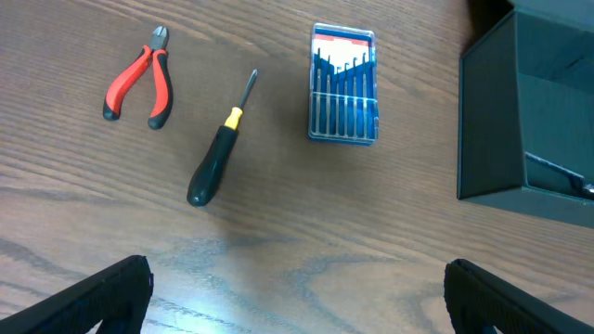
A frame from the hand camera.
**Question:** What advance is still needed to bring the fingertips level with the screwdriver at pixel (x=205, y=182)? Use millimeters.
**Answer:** Roughly 159mm.

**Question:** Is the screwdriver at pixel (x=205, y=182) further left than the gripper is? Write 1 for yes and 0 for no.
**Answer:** 1

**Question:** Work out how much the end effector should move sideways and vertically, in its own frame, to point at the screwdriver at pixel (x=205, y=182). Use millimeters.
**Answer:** 82mm to the left and 55mm down.

